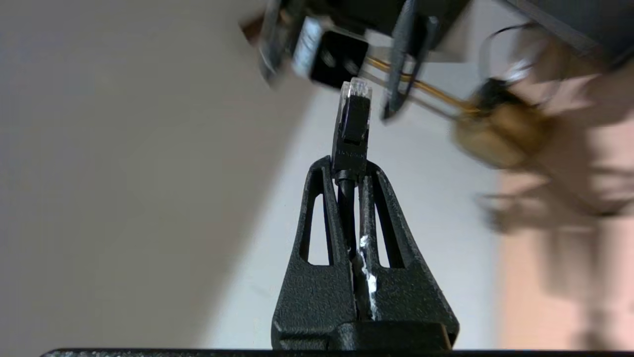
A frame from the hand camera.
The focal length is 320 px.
<question>Which is more close to camera, point (x=501, y=139) or point (x=258, y=265)?</question>
<answer>point (x=258, y=265)</answer>
<question>Point (x=148, y=262) nearer to the lens than point (x=293, y=176)? Reply YES or NO.</question>
<answer>YES</answer>
<question>How far is point (x=568, y=304) from where the picture was taken (inches)?</question>
<answer>~15.6 inches</answer>
<question>What's the as-the-crow-flies distance from point (x=293, y=176) to point (x=220, y=188) (inches)?</question>
<answer>~4.1 inches</answer>
<question>From the camera, how far is point (x=220, y=188) (inches)?</question>
<answer>~16.5 inches</answer>
